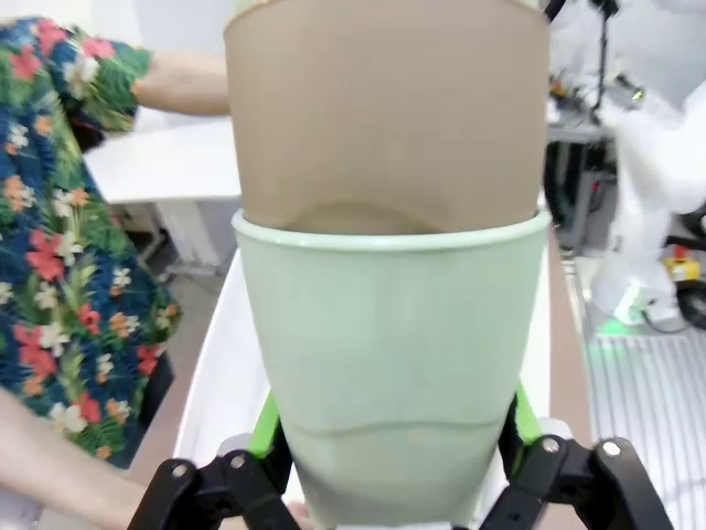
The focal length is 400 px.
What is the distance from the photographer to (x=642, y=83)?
7.749 feet

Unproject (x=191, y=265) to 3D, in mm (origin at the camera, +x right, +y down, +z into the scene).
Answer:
(-981, -41, 2267)

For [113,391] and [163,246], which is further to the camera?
[163,246]

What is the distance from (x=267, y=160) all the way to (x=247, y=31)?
0.025 metres

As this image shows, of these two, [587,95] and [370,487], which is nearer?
[370,487]

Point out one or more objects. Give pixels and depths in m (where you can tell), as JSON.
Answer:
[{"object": "white basket wall", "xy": [222, 366]}, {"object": "bottom mint cup", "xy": [392, 366], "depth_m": 0.077}, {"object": "tan cup", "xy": [386, 110], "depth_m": 0.060}]

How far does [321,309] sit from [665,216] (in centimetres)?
75.9

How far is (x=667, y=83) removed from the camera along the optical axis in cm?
228.6

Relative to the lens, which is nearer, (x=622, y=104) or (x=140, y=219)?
(x=622, y=104)

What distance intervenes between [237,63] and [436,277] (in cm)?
5.5

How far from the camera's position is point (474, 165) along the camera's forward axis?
0.066 meters

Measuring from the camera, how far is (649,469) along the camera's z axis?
0.472m

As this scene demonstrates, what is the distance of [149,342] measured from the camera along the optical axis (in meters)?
0.652

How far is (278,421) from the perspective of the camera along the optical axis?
115 mm

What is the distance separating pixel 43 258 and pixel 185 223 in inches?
67.15

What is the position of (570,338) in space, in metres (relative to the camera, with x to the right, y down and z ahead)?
(0.328, 0.100, 0.542)

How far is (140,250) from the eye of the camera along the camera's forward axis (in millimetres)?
2515

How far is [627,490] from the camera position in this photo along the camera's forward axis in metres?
0.067
